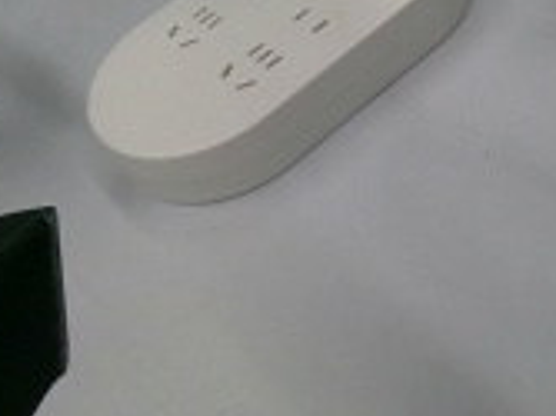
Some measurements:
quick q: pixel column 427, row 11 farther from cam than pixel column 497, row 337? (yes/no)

yes

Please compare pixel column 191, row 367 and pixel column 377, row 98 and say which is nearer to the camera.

pixel column 191, row 367

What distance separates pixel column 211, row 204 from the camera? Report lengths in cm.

28.7

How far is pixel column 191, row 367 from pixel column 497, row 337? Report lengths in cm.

10.0

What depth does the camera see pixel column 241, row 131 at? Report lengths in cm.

26.0

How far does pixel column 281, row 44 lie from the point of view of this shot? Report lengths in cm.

28.2

